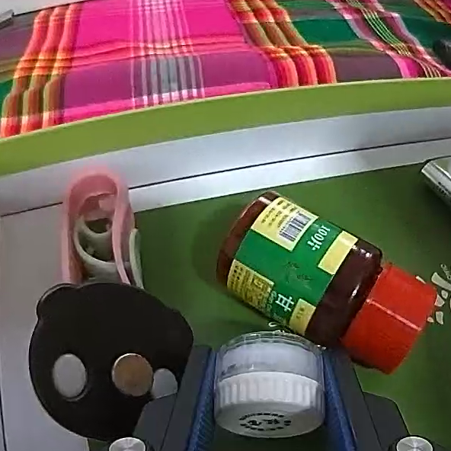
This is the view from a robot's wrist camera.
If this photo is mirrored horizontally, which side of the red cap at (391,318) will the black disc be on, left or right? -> Right.
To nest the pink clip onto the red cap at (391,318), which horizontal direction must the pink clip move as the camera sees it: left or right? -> Right.
